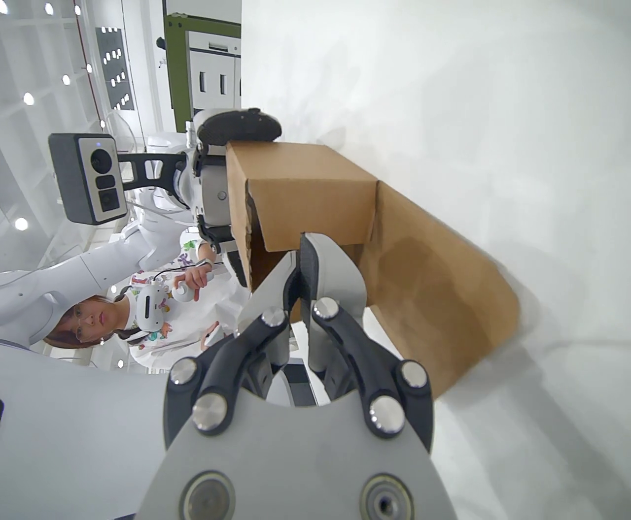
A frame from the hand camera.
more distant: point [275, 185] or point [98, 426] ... point [98, 426]
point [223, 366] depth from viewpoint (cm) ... 6.4
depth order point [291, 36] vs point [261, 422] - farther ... point [291, 36]
